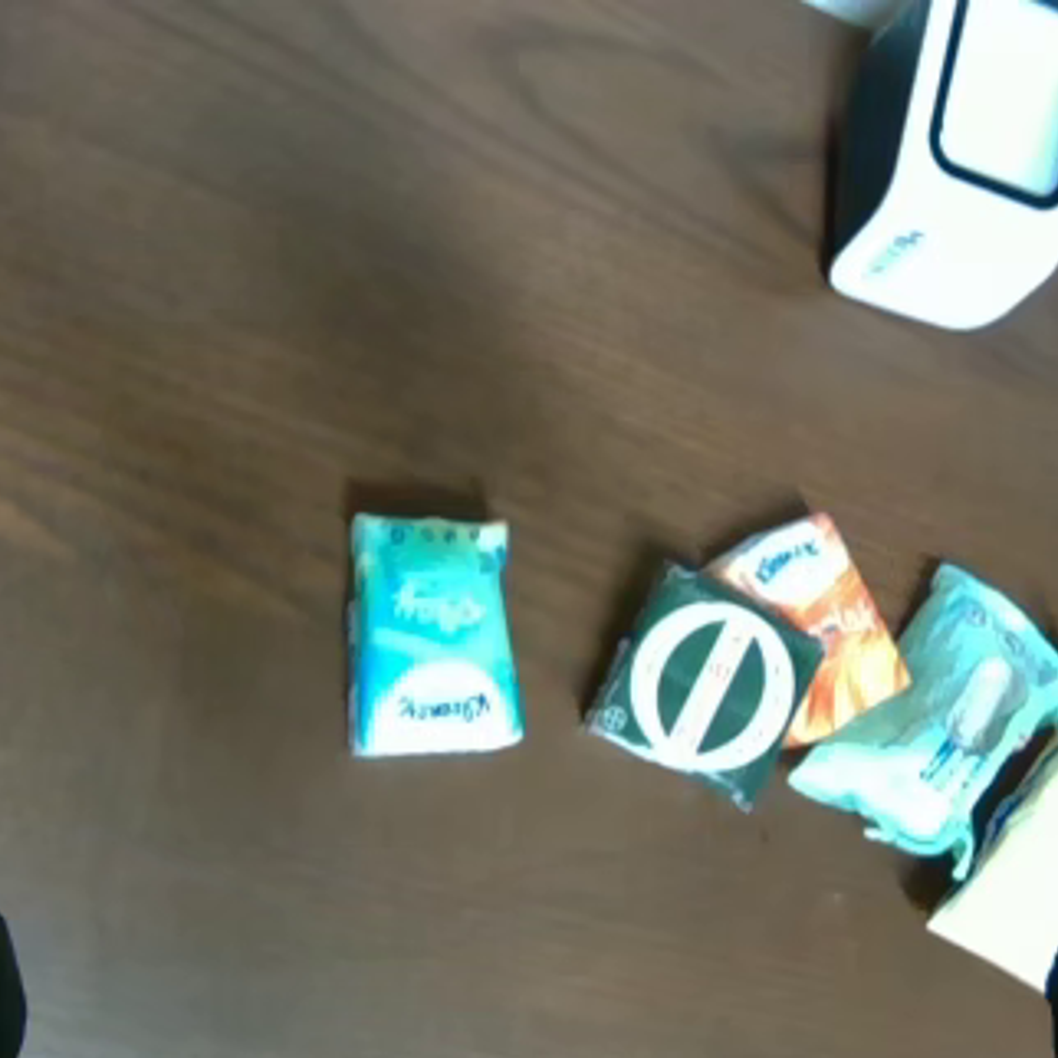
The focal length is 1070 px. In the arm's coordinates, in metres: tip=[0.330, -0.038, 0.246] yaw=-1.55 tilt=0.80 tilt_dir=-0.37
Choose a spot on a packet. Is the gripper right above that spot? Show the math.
Packet: at (435, 675)
Where the gripper would land: (215, 909)
Error right in the image ~ 0.055 m
Error up in the image ~ 0.071 m
Image right, in the arm's axes = (cos(yaw), sin(yaw)) = (cos(-1.55), sin(-1.55)) = (0.021, -1.000)
Image up, in the arm's axes = (-sin(yaw), cos(yaw)) = (1.000, 0.021)
Move = error right * image right + error up * image up = 0.055 * (0.021, -1.000) + 0.071 * (1.000, 0.021) = (0.072, -0.054) m
Target = tip + move = (0.330, -0.038) + (0.072, -0.054) = (0.402, -0.092) m
Length of the move = sqrt(0.072**2 + (-0.054)**2) = 0.090 m
Lined up (within 0.02 m)? 0.090 >= 0.02, so no
